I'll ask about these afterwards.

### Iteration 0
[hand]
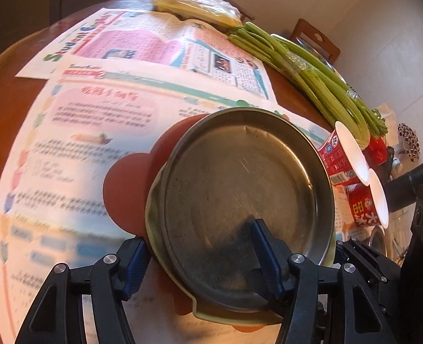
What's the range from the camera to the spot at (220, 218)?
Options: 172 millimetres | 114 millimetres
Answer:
114 millimetres
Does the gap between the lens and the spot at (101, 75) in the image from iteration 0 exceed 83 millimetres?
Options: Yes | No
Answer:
Yes

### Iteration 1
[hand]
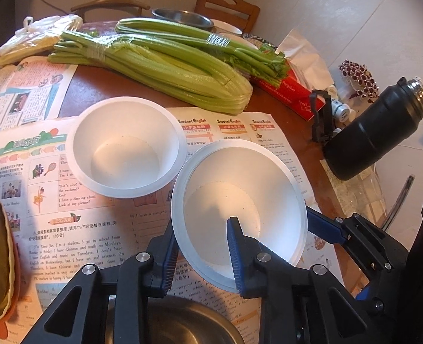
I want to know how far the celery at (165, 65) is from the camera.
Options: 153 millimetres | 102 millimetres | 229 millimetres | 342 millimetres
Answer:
229 millimetres
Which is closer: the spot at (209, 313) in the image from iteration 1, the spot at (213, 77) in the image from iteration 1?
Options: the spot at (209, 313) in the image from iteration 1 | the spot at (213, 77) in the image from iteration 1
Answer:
the spot at (209, 313) in the image from iteration 1

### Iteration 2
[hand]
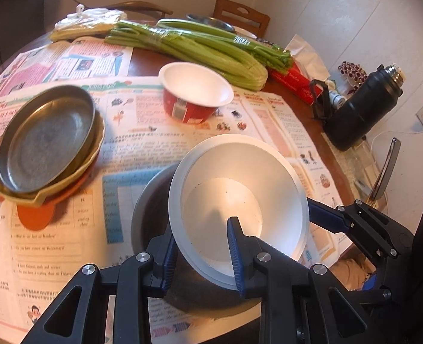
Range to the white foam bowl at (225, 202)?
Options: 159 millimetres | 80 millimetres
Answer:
159 millimetres

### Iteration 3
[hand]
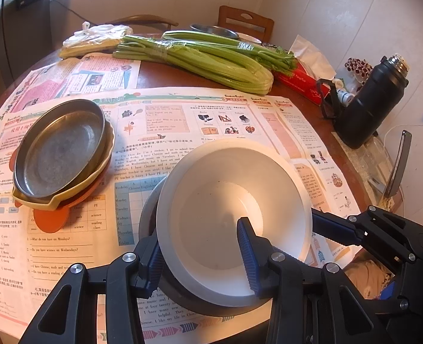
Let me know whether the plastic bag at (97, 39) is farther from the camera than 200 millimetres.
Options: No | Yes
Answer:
Yes

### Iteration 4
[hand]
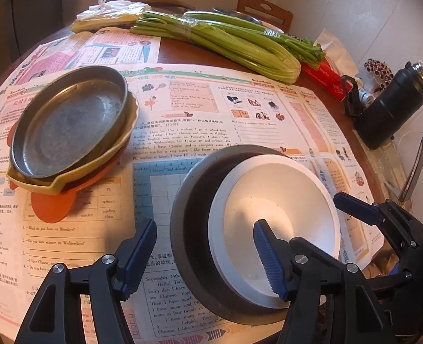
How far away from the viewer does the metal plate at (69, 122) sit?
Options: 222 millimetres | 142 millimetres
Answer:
142 millimetres
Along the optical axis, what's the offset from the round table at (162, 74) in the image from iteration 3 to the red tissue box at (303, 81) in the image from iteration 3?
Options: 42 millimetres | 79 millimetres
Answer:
79 millimetres
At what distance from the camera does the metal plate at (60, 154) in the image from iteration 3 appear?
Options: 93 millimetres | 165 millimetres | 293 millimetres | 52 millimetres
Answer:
165 millimetres
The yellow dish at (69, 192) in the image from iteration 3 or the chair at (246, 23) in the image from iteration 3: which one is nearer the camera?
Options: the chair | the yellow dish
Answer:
the yellow dish
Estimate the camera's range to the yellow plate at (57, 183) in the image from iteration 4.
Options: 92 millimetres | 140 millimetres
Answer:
92 millimetres
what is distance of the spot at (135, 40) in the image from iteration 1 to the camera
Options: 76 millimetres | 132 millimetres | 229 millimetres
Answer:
229 millimetres
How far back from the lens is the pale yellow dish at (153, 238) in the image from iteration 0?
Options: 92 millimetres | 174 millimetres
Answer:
92 millimetres
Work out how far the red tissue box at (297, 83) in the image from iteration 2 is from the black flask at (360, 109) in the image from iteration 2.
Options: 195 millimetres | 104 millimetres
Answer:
195 millimetres
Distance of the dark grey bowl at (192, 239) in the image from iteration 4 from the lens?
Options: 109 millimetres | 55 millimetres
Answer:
109 millimetres
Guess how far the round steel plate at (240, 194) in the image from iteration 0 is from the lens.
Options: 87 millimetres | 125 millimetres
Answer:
125 millimetres
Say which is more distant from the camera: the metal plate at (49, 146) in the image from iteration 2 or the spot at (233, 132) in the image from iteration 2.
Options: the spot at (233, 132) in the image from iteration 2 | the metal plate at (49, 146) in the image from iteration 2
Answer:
the spot at (233, 132) in the image from iteration 2
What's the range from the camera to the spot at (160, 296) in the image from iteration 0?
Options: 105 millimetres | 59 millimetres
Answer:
105 millimetres
